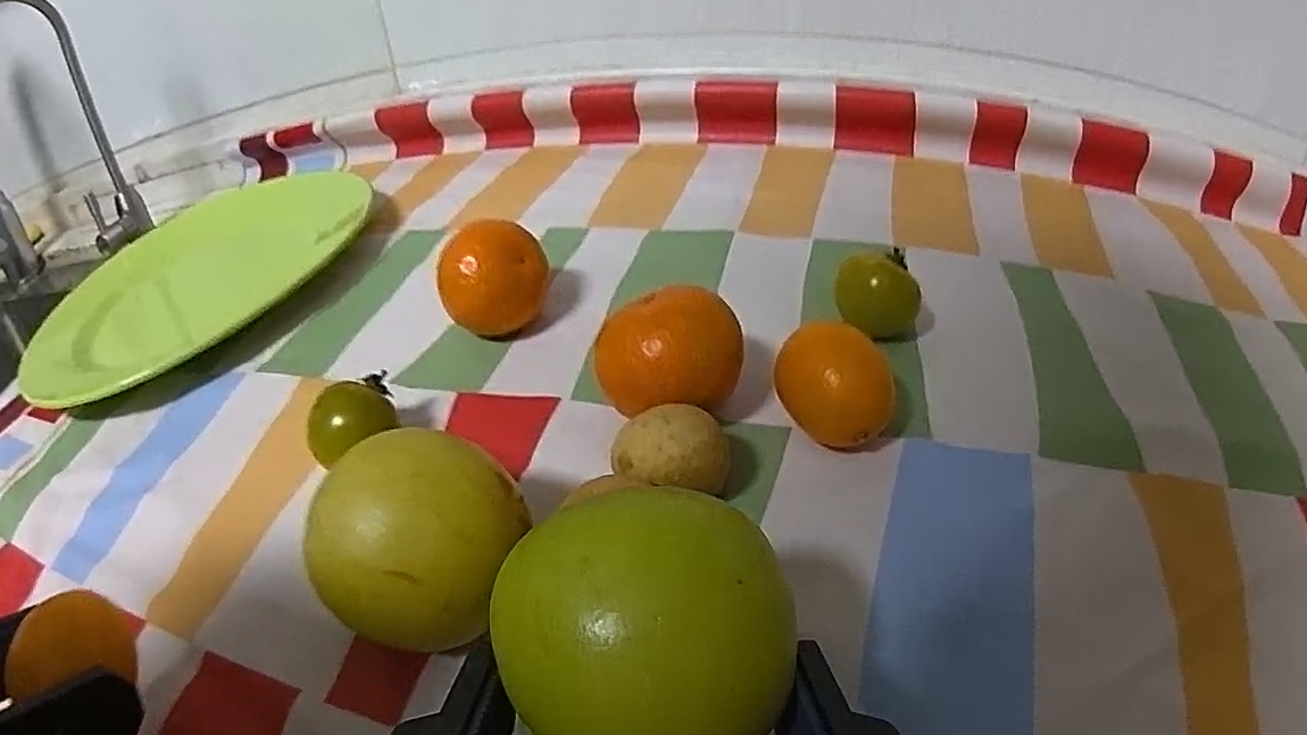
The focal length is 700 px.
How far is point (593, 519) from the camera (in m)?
0.102
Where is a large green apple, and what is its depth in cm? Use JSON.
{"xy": [642, 637], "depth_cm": 9.1}
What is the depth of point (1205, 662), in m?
0.124
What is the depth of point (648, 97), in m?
0.345
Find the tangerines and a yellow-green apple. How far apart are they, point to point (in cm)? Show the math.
Tangerines: pixel (837, 385), depth: about 17.4 cm
Yellow-green apple: pixel (416, 540), depth: about 12.9 cm
Difference across the image: about 9.9 cm
Depth difference = 17.4 - 12.9 = 4.5 cm
Straight-line distance = sqrt(difference across the image^2 + depth difference^2) = sqrt(9.9^2 + 4.5^2) = 10.9 cm
